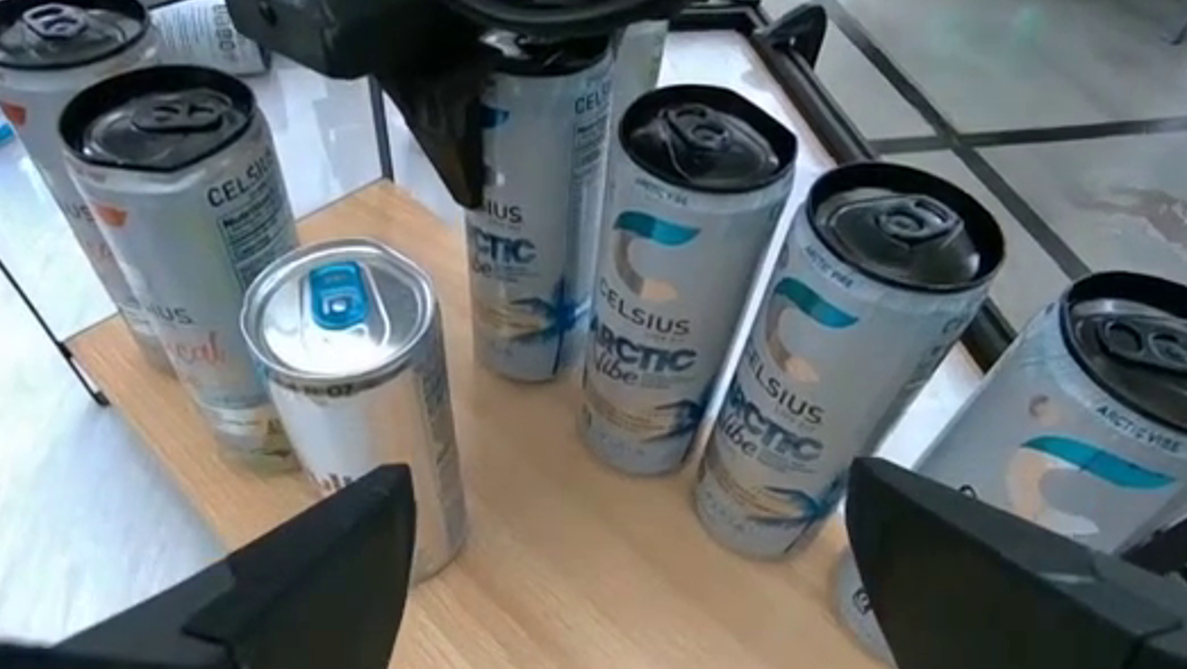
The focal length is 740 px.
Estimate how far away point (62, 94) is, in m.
0.23
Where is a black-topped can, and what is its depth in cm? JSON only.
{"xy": [162, 126], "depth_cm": 21.1}
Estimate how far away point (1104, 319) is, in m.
0.18
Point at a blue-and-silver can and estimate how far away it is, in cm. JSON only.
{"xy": [890, 260], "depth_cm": 19.3}
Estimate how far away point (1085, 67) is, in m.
2.48
